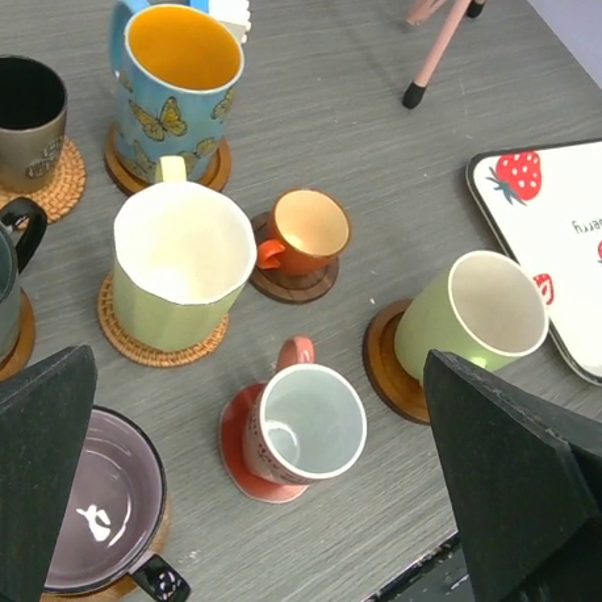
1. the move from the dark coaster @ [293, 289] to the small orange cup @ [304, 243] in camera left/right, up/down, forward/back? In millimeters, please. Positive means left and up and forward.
-6, 35, -43
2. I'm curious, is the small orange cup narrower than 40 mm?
no
